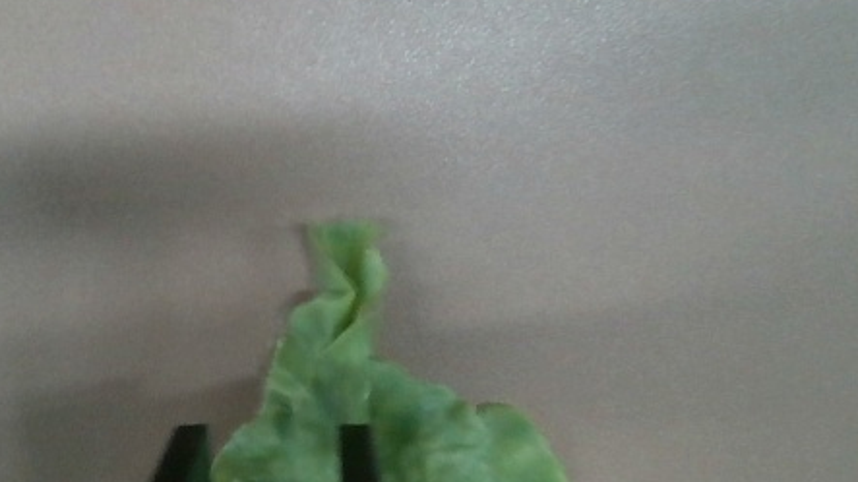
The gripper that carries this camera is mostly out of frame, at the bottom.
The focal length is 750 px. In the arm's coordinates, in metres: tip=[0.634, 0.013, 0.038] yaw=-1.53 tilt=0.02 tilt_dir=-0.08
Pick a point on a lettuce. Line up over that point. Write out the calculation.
Lettuce: at (479, 459)
Going straight down, the gripper lands at: (273, 460)
Offset right in the picture ≈ 0.049 m
Offset up in the picture ≈ -0.008 m
Picture right, in the arm's axes = (cos(yaw), sin(yaw)) = (cos(-1.53), sin(-1.53)) = (0.041, -0.999)
Picture up, in the arm's axes = (-sin(yaw), cos(yaw)) = (0.999, 0.041)
Move = offset right * picture right + offset up * picture up = 0.049 * (0.041, -0.999) + (-0.008) * (0.999, 0.041) = (-0.006, -0.049) m
Goal = tip + move = (0.634, 0.013) + (-0.006, -0.049) = (0.628, -0.036) m
Length of the move = sqrt((-0.006)^2 + (-0.049)^2) = 0.049 m
Lined up before the move (within 0.02 m)? 0.049 >= 0.02, so no
